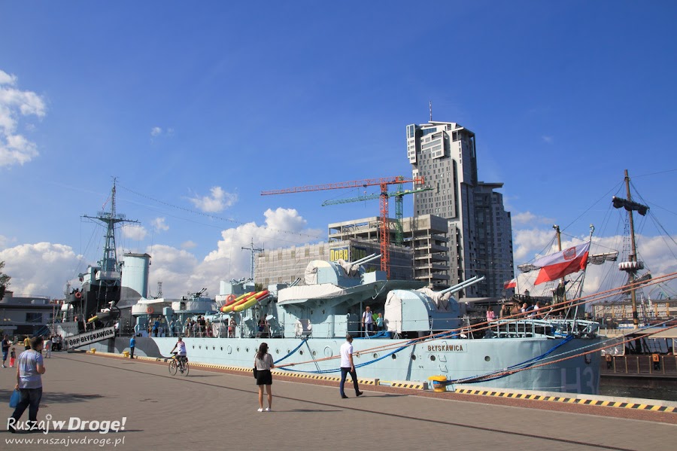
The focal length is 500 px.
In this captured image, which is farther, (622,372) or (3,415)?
(622,372)

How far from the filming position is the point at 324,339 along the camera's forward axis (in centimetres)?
2088

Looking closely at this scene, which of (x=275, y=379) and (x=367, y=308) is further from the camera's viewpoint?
(x=367, y=308)

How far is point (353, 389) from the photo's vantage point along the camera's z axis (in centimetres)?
1406

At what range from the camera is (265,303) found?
2681 cm

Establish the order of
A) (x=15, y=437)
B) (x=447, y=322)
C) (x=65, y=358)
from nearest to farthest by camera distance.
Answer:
(x=15, y=437) → (x=447, y=322) → (x=65, y=358)

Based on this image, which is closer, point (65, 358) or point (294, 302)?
point (294, 302)

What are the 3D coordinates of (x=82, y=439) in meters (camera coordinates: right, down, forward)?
(-3.94, 3.28, 7.66)

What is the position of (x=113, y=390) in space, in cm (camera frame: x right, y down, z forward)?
(-652, 478, 1448)

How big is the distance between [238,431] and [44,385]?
10.6 m

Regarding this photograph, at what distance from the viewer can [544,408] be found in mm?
10453

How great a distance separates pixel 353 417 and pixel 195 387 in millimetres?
7388

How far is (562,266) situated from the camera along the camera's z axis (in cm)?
1823

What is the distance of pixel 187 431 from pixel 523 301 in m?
20.0

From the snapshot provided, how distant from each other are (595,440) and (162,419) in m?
7.49

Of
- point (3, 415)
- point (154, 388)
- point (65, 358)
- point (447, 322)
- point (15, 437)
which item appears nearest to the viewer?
point (15, 437)

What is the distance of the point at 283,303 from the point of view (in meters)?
23.8

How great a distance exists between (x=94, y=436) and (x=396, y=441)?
4.74m

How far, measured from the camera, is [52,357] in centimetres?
3350

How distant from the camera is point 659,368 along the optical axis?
3095 cm

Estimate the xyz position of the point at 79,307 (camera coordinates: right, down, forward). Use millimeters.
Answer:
(-25472, 8059, 49000)

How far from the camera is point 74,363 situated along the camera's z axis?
26766mm

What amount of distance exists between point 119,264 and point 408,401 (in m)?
48.6
